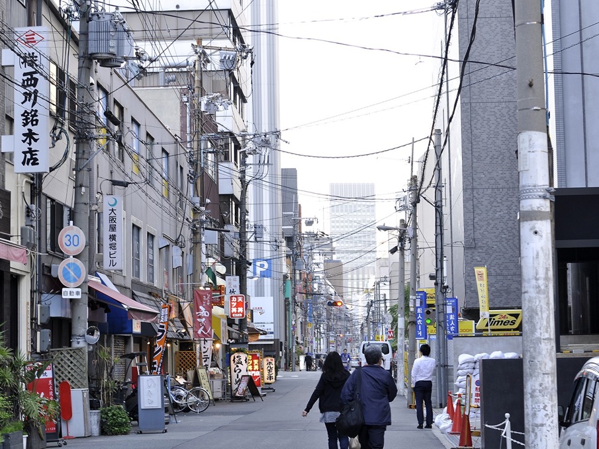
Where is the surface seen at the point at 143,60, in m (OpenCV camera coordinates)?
(-3.78, -3.97, 21.48)

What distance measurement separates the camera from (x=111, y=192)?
2835cm

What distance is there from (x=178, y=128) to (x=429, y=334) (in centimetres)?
1542

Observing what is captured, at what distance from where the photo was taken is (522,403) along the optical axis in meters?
12.8

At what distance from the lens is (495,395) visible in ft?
42.0

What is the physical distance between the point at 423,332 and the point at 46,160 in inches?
705

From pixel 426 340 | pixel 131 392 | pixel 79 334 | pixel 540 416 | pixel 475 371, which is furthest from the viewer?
pixel 426 340

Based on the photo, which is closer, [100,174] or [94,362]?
[94,362]

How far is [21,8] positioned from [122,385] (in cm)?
981

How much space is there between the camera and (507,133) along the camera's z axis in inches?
1475

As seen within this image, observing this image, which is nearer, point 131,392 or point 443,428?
point 443,428

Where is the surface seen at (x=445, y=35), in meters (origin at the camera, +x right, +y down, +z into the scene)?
(6.72, -8.73, 41.13)

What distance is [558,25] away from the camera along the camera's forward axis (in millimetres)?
17984

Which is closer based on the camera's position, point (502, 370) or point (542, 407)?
point (542, 407)

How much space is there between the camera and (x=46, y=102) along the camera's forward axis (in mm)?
19655

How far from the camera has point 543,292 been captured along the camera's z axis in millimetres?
8323

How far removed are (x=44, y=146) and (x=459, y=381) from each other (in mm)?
9930

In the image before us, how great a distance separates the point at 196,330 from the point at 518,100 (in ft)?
83.2

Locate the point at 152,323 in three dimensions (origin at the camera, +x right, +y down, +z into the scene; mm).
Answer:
(-5136, 3447, 31007)

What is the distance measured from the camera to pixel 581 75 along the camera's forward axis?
17.7 metres

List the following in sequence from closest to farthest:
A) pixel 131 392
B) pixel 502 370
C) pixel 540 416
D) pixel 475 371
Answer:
pixel 540 416 → pixel 502 370 → pixel 475 371 → pixel 131 392

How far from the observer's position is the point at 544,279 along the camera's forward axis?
8.34m

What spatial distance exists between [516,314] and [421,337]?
20.9 feet
